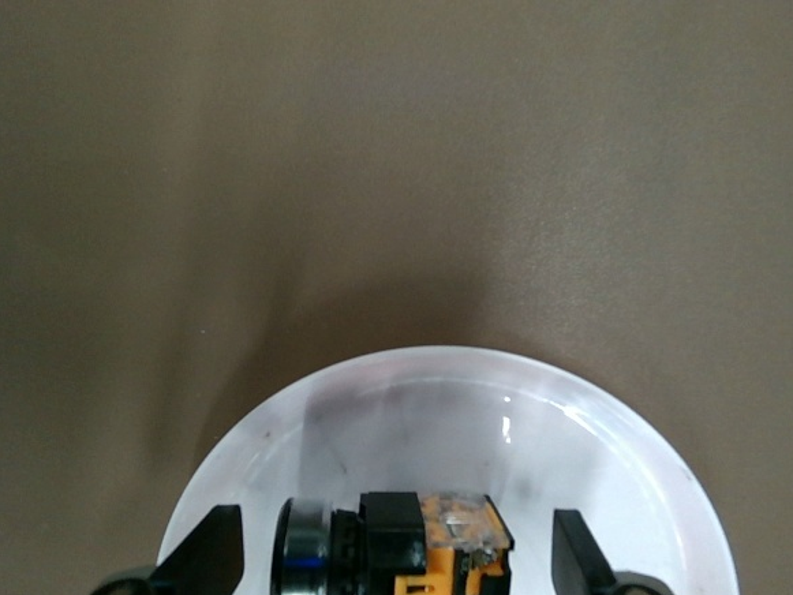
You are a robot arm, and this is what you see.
[request] Please report the distance between the fingertips and the white plate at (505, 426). No need to be exact.
[reply] 44 millimetres
